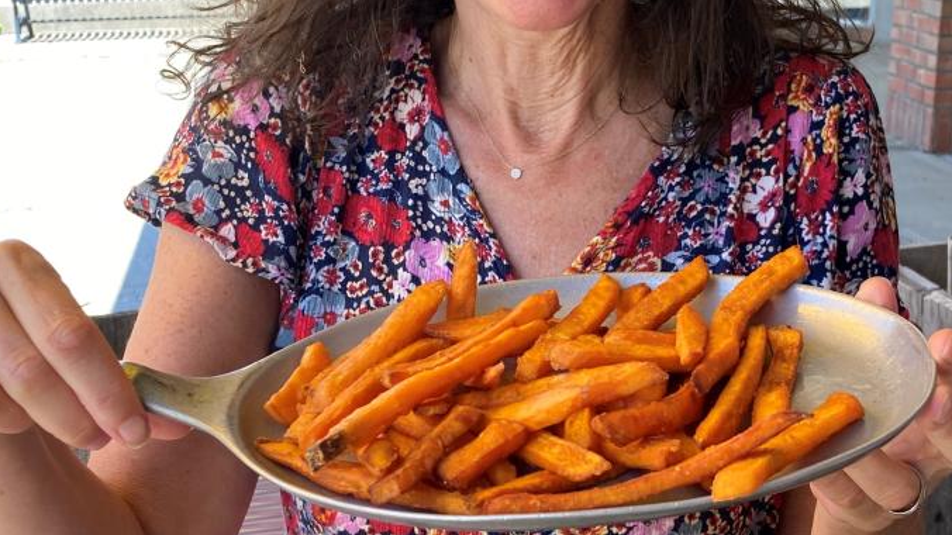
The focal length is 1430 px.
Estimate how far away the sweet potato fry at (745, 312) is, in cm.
48.3
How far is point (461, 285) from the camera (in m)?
0.52
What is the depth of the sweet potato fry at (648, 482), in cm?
40.1
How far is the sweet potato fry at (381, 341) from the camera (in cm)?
46.6
